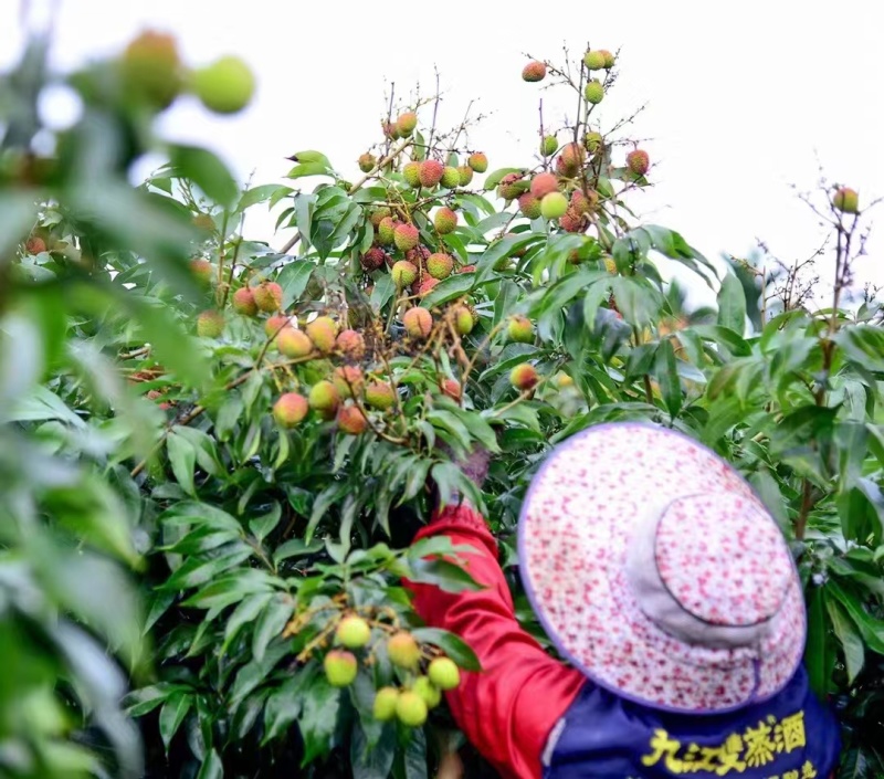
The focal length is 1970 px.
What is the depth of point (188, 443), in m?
2.59
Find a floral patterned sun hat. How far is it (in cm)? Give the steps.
Location: (660, 570)
Endpoints: (551, 453), (775, 692)
Apparent size = √((775 − 551)² + (692 − 453)²) = 328 px
True size ≈ 38.0 cm
Distance = focal length × true size ÷ apparent size = 1970 × 38.0 ÷ 328 = 228.2 cm
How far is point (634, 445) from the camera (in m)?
2.45
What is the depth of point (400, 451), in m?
2.56
